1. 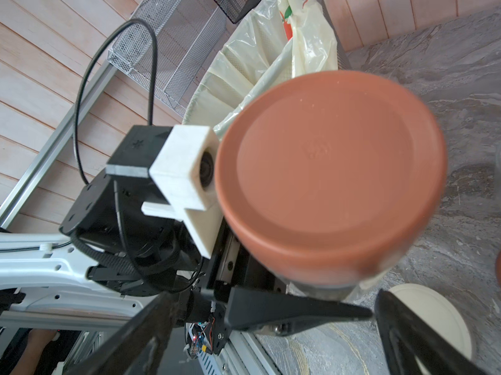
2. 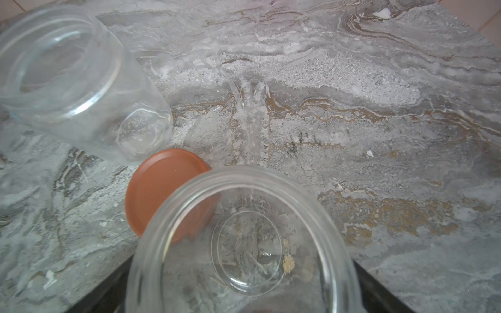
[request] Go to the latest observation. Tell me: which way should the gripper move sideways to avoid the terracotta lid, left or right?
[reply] right
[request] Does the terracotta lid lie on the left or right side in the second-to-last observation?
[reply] right
